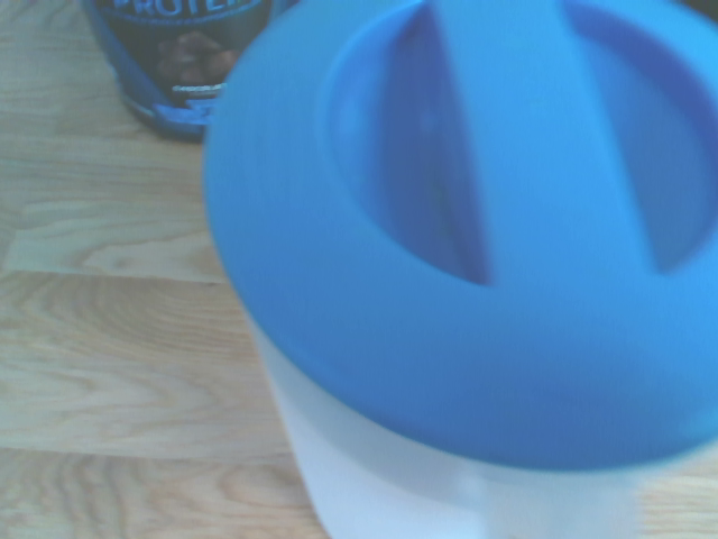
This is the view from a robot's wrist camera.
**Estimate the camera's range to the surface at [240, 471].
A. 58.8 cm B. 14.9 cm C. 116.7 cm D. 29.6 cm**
D

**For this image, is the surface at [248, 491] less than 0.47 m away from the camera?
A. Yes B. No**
A

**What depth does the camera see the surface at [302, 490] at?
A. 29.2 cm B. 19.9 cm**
A

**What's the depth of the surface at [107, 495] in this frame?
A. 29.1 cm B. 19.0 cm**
A

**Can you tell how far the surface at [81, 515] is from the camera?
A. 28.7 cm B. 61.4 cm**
A

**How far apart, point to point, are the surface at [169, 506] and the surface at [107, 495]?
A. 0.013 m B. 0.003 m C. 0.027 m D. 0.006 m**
C

